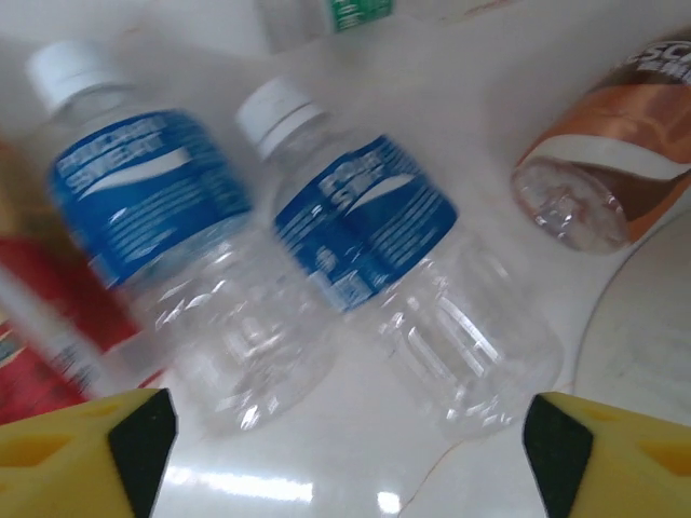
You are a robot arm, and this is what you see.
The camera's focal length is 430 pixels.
> Would moving the red-and-gold labelled bottle near (606, 173) leftward in the camera view bring it horizontally closer to the white cap near (276, 108)?
yes
> The arm sets a ruler down so it separates the white cap near (276, 108) from the red-and-gold labelled bottle near (606, 173). Which side of the ruler is the white cap near (276, 108) on in the image, right or left?
left
